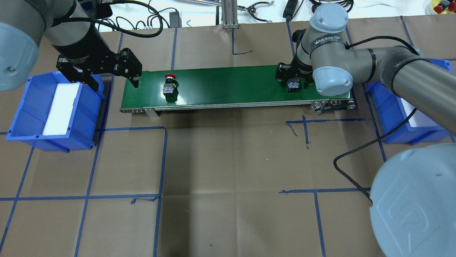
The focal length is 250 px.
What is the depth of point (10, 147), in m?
0.902
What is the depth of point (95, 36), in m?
0.417
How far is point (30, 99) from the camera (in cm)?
84.3
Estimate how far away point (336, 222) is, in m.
0.738
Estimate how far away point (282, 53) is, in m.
1.000
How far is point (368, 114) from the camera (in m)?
0.872
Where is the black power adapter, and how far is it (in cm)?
(290, 6), 120.9 cm
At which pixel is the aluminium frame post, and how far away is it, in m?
(229, 7), 0.972 m
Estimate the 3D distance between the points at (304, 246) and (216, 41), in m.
0.825
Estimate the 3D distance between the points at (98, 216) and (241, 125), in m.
0.540
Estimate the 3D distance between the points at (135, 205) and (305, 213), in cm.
52.4
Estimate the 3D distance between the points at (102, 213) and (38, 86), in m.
0.509
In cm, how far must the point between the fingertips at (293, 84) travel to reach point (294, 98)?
5.1
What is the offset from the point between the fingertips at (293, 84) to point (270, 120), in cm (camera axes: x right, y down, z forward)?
-7.2, 12.3, 3.5
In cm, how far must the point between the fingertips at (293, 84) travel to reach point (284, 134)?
17.3
